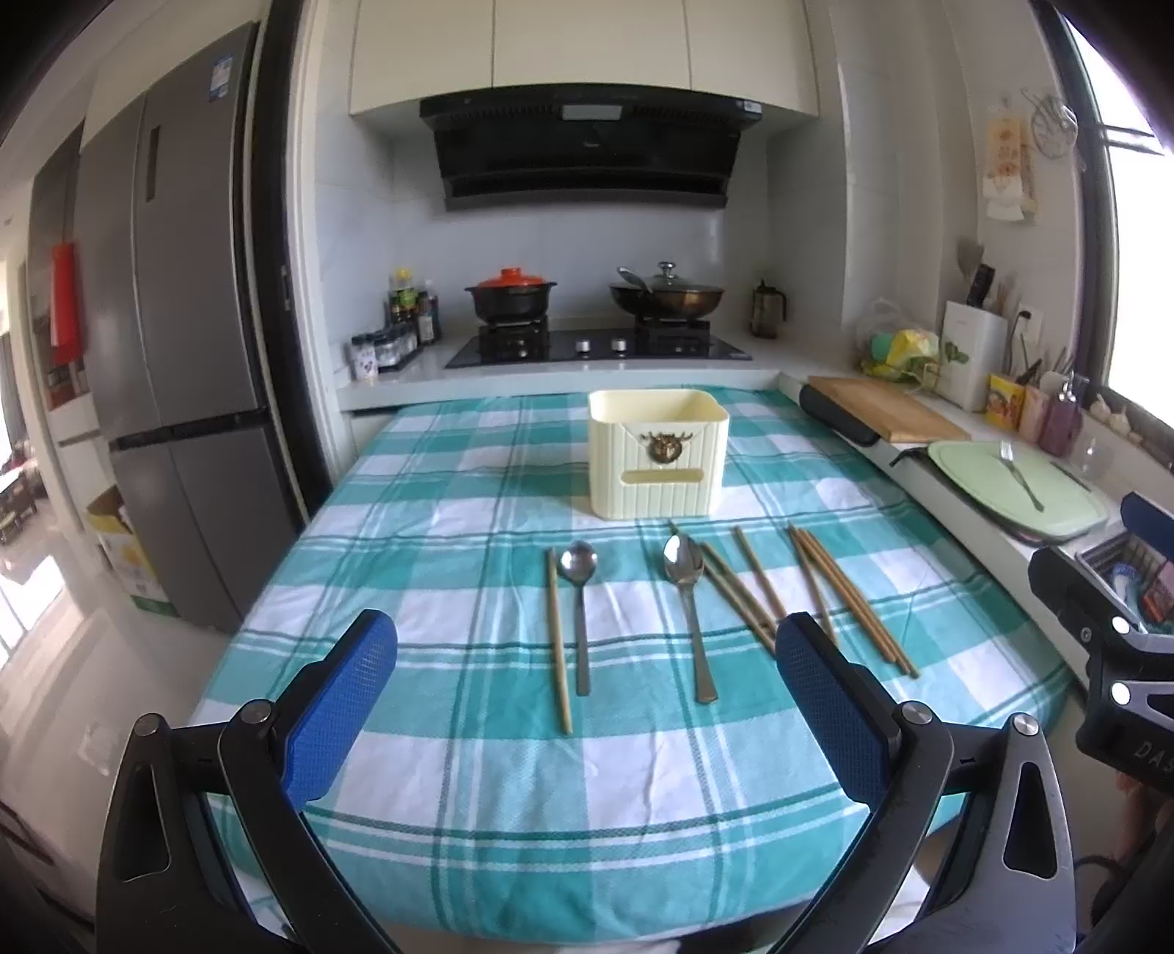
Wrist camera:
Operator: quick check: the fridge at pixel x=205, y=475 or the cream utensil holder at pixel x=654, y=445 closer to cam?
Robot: The cream utensil holder.
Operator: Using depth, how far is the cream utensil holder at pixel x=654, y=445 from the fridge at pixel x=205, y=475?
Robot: Around 1192 mm.
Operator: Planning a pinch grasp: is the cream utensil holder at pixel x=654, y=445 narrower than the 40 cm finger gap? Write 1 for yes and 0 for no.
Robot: 1
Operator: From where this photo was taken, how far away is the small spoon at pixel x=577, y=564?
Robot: Around 456 mm.
